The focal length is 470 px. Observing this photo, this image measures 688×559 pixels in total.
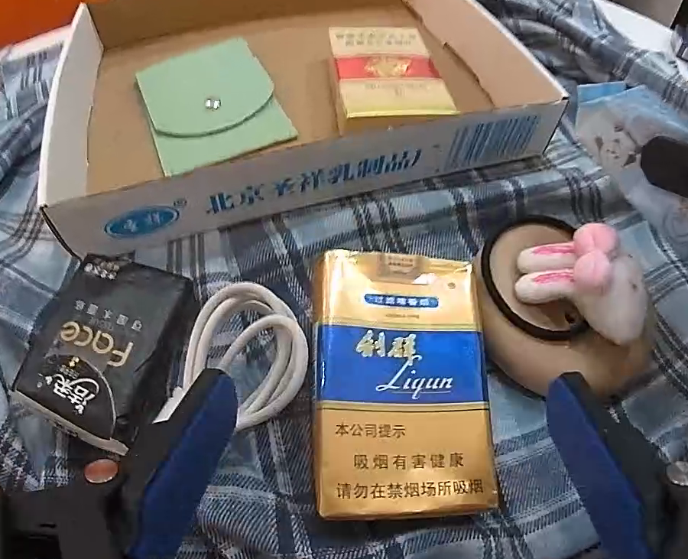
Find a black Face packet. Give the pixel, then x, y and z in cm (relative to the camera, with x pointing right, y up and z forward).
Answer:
(100, 352), at (-7.8, -2.4, 13.5)

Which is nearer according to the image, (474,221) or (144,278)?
(144,278)

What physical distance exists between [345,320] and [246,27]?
0.233 metres

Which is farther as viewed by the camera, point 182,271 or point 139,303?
point 182,271

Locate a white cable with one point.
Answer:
(253, 352)

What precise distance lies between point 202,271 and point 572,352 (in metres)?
0.140

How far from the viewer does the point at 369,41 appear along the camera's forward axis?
0.783 ft

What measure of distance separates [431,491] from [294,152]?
12.4 centimetres

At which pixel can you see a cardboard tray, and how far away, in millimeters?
[314, 183], 188 millimeters

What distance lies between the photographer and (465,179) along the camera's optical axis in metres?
0.217

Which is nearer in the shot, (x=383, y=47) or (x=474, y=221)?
(x=474, y=221)

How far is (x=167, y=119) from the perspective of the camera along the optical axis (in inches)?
8.71

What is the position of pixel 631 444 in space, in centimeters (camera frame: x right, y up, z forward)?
(5.2, -3.2, 7.1)

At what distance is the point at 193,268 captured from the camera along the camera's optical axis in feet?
0.587

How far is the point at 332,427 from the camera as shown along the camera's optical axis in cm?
12.7

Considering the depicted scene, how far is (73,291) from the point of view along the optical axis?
0.148 metres

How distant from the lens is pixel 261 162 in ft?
0.550

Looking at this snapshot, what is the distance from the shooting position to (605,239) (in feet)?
0.472

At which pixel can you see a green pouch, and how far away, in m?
(211, 114), 0.224 m

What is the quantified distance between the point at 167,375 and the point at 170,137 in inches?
5.05

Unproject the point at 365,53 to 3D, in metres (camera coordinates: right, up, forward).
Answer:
(0.010, 0.121, 0.232)
